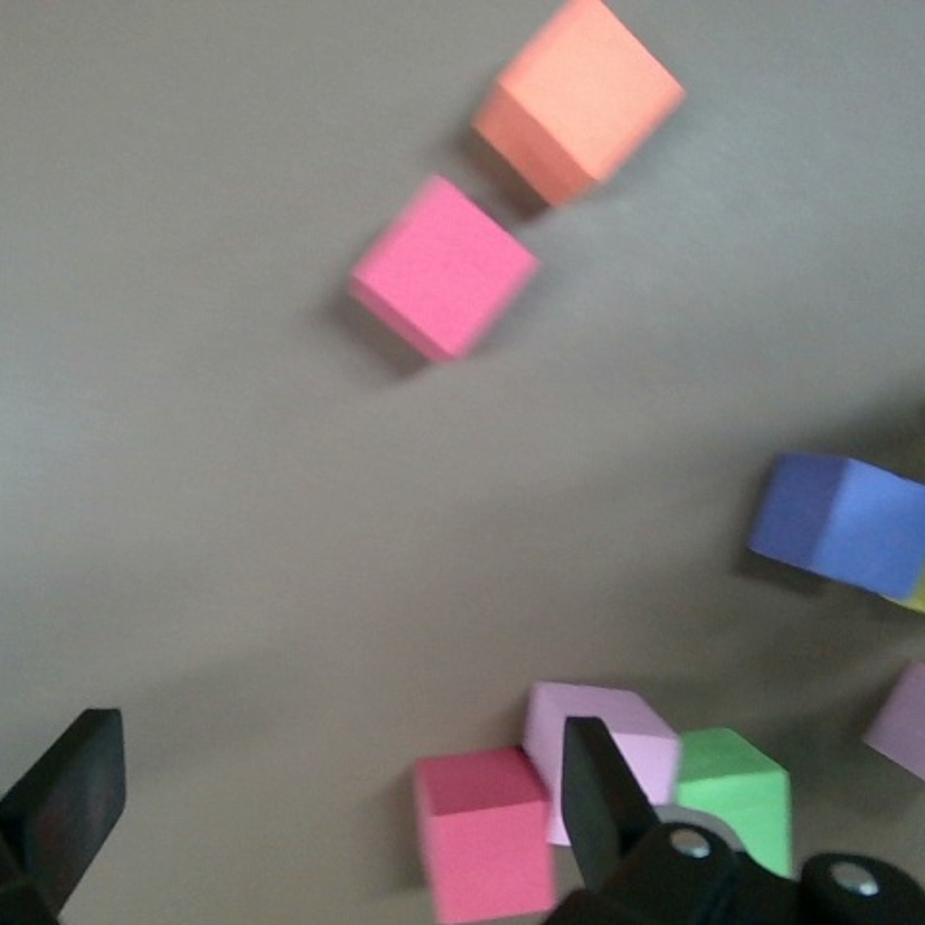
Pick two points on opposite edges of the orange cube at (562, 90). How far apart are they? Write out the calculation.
True size ≈ 6.7 cm
Edges: (522, 50), (627, 155)
Apparent size = √((627 − 522)² + (155 − 50)²) = 148 px
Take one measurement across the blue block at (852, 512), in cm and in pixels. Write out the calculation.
True size ≈ 5.9 cm
Edges: (830, 576), (869, 465)
Apparent size = √((869 − 830)² + (576 − 465)²) = 118 px
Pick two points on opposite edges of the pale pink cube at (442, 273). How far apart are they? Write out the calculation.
True size ≈ 6.3 cm
Edges: (389, 228), (494, 319)
Apparent size = √((494 − 389)² + (319 − 228)²) = 139 px
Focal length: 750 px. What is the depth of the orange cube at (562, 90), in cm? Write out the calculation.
Distance = focal length × true size ÷ apparent size = 750 × 6.7 ÷ 148 = 34.0 cm
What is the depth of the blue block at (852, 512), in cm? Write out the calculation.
Distance = focal length × true size ÷ apparent size = 750 × 5.9 ÷ 118 = 37.5 cm
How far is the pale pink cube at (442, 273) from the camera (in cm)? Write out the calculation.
Distance = focal length × true size ÷ apparent size = 750 × 6.3 ÷ 139 = 34.0 cm
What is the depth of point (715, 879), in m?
0.097
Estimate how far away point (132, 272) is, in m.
0.387
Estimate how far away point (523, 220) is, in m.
0.403
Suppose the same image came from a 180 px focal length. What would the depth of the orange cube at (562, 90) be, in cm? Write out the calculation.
Distance = focal length × true size ÷ apparent size = 180 × 6.7 ÷ 148 = 8.1 cm
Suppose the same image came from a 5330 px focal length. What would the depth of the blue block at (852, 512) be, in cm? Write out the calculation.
Distance = focal length × true size ÷ apparent size = 5330 × 5.9 ÷ 118 = 266.5 cm
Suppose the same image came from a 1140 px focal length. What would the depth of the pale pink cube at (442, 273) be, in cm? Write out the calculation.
Distance = focal length × true size ÷ apparent size = 1140 × 6.3 ÷ 139 = 51.7 cm
